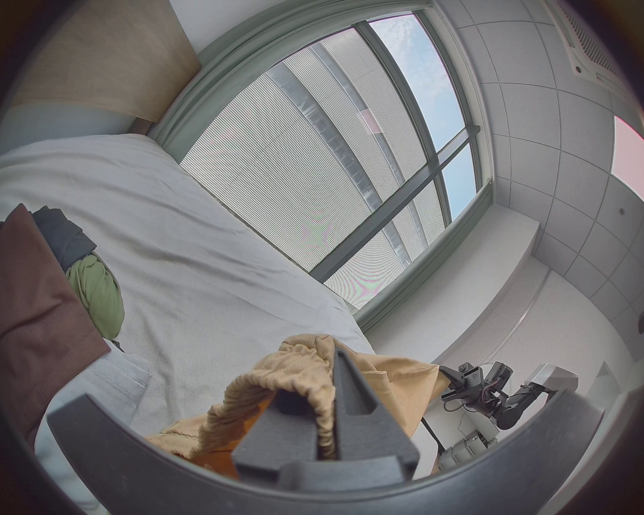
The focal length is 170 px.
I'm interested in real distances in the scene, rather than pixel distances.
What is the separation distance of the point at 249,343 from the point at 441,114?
2341mm

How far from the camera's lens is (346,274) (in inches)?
64.91

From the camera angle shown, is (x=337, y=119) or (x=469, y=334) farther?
(x=469, y=334)

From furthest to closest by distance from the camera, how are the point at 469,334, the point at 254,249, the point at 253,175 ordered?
the point at 469,334
the point at 253,175
the point at 254,249

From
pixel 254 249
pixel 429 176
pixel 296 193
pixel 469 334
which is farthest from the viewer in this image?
pixel 469 334

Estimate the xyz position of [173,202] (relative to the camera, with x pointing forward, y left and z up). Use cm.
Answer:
(49.6, 53.9, 20.3)

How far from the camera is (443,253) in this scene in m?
1.86

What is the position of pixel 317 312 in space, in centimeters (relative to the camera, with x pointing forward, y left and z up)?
(92.4, 2.3, -29.9)

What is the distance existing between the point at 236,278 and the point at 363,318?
64.33 inches

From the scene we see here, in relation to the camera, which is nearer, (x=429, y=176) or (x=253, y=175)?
(x=253, y=175)

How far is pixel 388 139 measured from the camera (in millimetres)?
1229

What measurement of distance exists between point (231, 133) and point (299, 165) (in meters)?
0.49

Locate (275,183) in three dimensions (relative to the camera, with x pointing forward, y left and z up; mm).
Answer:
(1115, 315, 508)

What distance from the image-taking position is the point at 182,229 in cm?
45.6

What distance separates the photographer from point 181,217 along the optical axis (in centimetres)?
48.8

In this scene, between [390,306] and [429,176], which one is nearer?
[429,176]

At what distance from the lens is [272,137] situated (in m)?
0.96

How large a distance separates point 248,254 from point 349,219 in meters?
0.99

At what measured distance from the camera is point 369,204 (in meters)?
1.48

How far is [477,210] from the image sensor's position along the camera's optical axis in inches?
70.72

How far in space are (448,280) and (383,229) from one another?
1162 millimetres

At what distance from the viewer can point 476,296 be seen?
5.039 feet

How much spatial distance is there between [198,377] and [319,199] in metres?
1.27
